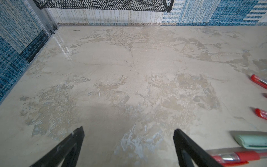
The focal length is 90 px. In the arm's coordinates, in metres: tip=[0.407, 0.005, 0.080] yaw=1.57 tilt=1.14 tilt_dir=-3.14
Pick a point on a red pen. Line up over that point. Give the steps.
Red pen: at (236, 156)
Going straight down, the gripper lands at: (127, 143)
Error right in the picture ≈ 0.151 m
Error up in the picture ≈ -0.016 m
Picture right, in the arm's axes = (cos(yaw), sin(yaw)) = (cos(1.57), sin(1.57)) = (0.001, 1.000)
Picture up, in the arm's axes = (-sin(yaw), cos(yaw)) = (-1.000, 0.001)
Move = error right * picture right + error up * picture up = 0.151 * (0.001, 1.000) + (-0.016) * (-1.000, 0.001) = (0.016, 0.151) m
Target = tip + move = (0.407, 0.005) + (0.016, 0.151) = (0.423, 0.156) m
Distance to move = sqrt(0.016^2 + 0.151^2) = 0.152 m
Lined up to begin with (within 0.02 m)? 0.152 >= 0.02, so no
